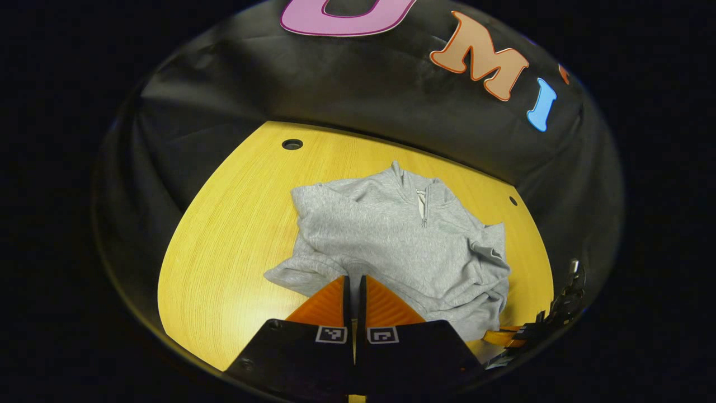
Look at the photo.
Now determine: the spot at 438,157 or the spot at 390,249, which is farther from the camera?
The spot at 438,157.
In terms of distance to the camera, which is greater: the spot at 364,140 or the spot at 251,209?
The spot at 364,140.
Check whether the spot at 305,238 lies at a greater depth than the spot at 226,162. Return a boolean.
False
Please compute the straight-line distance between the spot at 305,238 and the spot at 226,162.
Approx. 0.284 m.
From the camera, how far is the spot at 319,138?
Approx. 0.450 m.
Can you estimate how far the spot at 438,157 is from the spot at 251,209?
Approx. 0.568 m.
